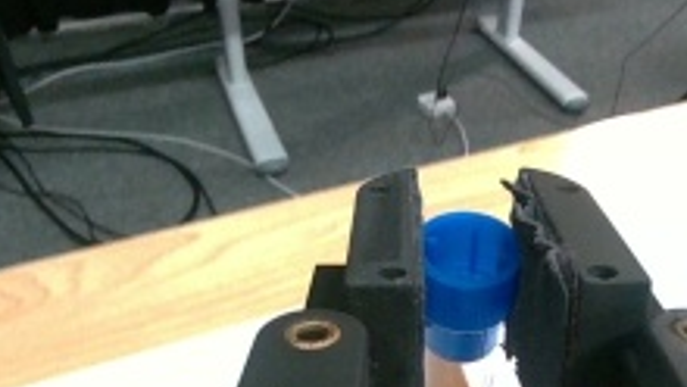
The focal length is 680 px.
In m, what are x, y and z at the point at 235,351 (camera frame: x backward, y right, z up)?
(-0.274, -0.042, -0.063)

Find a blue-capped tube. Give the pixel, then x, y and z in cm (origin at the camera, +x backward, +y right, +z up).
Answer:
(466, 279), at (-9.1, 1.7, -1.2)

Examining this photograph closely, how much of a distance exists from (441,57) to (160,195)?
2.781ft

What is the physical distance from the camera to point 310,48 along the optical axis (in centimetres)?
187.2

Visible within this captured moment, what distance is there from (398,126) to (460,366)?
1.481 m

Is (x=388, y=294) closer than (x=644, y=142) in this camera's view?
Yes

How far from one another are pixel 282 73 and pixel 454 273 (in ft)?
5.653

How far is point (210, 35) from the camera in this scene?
1.919 metres

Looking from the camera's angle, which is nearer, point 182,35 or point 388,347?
point 388,347

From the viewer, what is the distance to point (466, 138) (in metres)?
1.517

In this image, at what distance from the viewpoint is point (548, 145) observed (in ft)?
1.386

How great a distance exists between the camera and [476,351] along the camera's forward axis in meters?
0.095

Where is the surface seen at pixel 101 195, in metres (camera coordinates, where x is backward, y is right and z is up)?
(-1.399, -0.477, -0.004)

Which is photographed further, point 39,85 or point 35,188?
point 39,85

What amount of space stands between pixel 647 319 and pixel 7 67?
1.425 meters

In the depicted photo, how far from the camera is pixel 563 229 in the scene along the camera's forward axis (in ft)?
0.272

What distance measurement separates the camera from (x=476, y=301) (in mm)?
91

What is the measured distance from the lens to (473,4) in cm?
210.3
